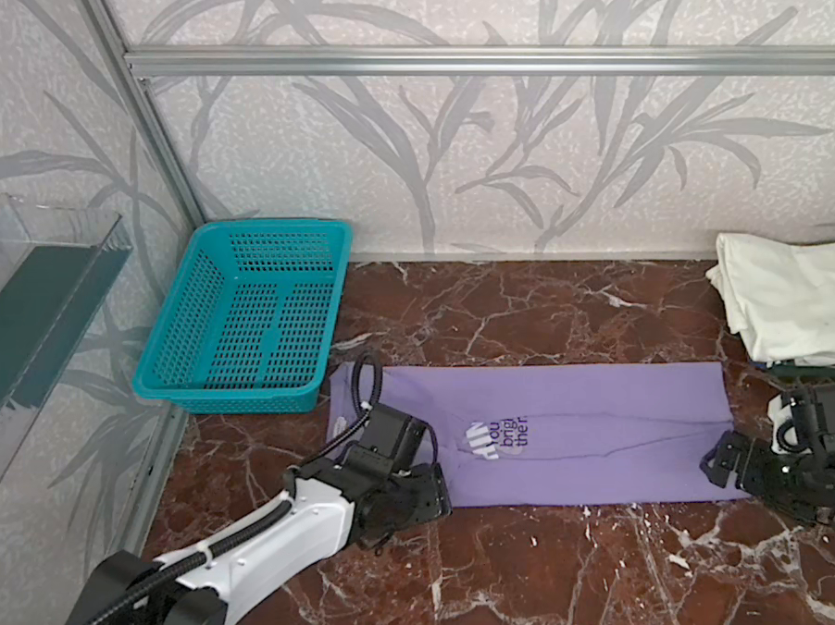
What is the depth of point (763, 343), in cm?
100.7
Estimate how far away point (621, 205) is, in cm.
120.8
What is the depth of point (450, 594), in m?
0.86
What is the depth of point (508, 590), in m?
0.86
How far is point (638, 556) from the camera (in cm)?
89.4
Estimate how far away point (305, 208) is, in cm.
120.2
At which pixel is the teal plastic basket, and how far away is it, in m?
(250, 324), 1.143 m
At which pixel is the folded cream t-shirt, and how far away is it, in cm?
(826, 301), 106.1 cm
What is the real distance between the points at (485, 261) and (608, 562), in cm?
58.7
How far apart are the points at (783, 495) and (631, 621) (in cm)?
25.1
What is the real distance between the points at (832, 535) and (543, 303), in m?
0.56
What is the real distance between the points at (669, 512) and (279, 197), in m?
0.82
